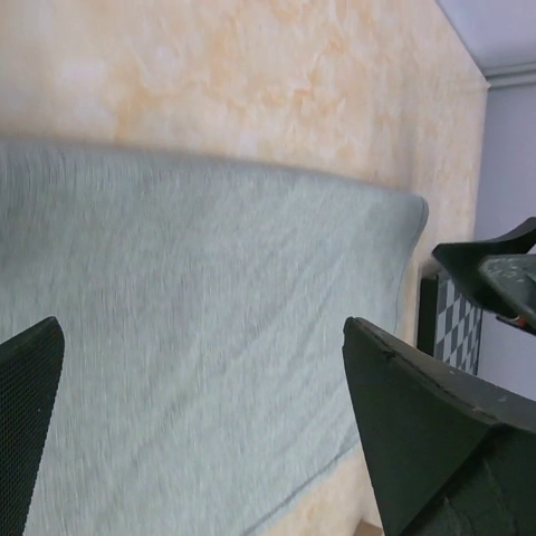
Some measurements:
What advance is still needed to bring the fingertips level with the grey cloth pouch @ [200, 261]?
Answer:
About 87 millimeters
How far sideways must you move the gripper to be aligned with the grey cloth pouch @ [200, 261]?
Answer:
2 millimeters to the left
